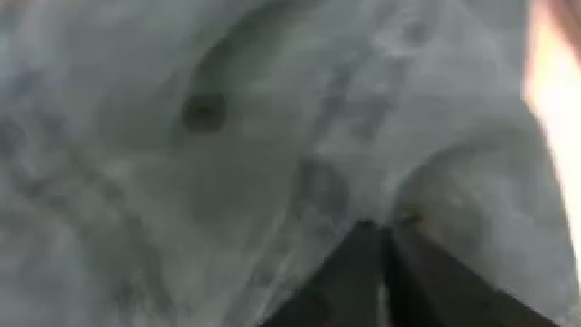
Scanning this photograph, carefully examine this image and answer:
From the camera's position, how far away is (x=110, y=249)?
0.407ft

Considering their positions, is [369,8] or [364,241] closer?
[364,241]

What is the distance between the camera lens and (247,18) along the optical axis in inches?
4.72

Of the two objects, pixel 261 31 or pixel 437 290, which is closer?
pixel 437 290

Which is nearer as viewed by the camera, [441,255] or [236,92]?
[441,255]

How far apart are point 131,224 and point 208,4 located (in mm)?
53

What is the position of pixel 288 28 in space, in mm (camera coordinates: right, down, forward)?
(0, -31, 120)

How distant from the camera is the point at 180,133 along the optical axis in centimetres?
12.3

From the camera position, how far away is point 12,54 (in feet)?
0.395

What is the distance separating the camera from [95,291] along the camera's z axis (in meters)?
0.124

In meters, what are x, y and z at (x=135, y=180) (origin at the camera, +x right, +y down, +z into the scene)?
(-0.035, 0.004, 0.124)

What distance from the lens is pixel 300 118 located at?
4.74 inches

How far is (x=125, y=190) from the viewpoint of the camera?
0.406ft

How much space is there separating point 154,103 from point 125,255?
3.5 cm

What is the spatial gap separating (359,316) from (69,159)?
84mm

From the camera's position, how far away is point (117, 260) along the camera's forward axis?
124 mm

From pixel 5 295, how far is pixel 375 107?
9.5 cm

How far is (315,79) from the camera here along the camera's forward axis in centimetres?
12.0

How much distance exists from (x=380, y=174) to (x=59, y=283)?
77mm

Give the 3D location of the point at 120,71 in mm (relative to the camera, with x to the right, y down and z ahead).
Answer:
(-37, -21, 120)
